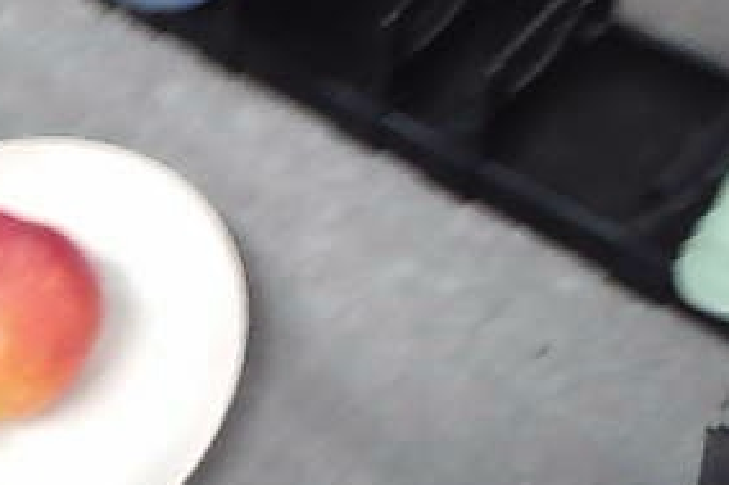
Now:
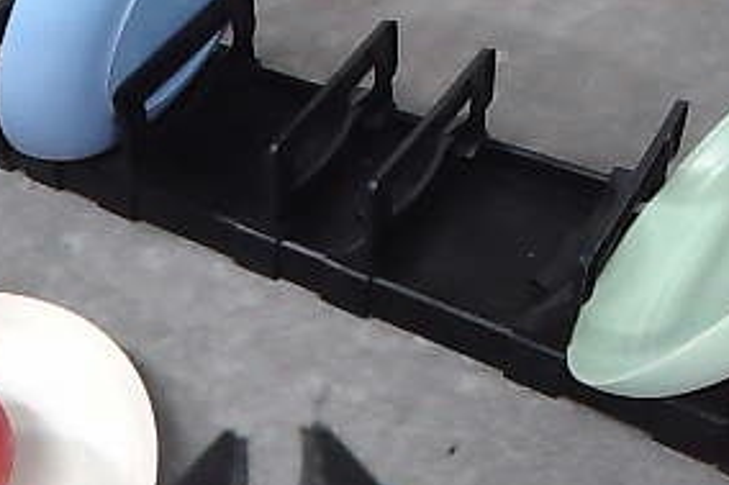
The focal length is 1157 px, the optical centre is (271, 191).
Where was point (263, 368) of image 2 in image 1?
[354, 245]
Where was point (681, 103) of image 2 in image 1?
out of view
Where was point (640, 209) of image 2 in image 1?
out of view
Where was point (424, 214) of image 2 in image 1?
[538, 96]
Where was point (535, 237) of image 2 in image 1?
[654, 131]
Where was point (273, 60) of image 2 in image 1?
out of view
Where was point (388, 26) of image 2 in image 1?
out of view
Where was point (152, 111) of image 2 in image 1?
out of view
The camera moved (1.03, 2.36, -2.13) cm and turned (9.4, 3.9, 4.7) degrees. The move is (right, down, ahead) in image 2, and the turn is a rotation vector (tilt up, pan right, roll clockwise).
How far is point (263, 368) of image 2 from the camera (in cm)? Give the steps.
In image 1: (354, 245)
Lens distortion: small
Without the rotation = (354, 245) rotated by (-9.4, -3.9, -4.7) degrees = (288, 434)
Disparity in y = 434 - 368 = 66 px
Pixels from centre = 434 - 191 = 243 px
Depth = (focal length · move down - pixels from centre · move ahead) / disparity = (1157 · 2.36 - 243 · (-2.13)) / 66 = (2730.52 - (-517.59)) / 66 = 3248.11 / 66 = 49.2 cm
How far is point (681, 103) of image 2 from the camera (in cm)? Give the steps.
In image 1: out of view, so can't triangulate
Depth by eye ≈ 47.6 cm
